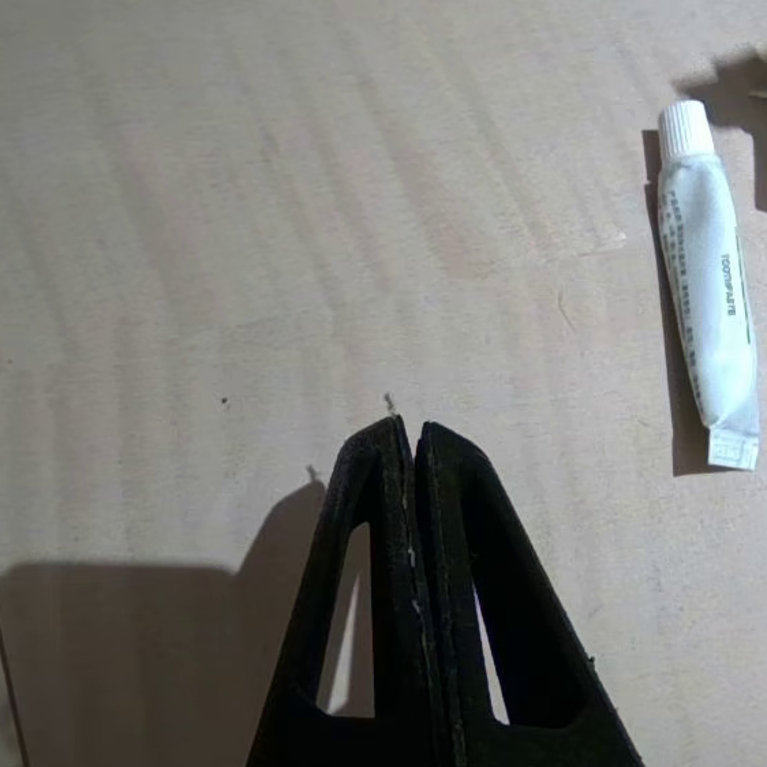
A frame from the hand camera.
- Determine the length of the toothpaste tube at pixel (711, 296). [inches] Roughly is fine. Tell me briefly.
- Probably 3 inches.
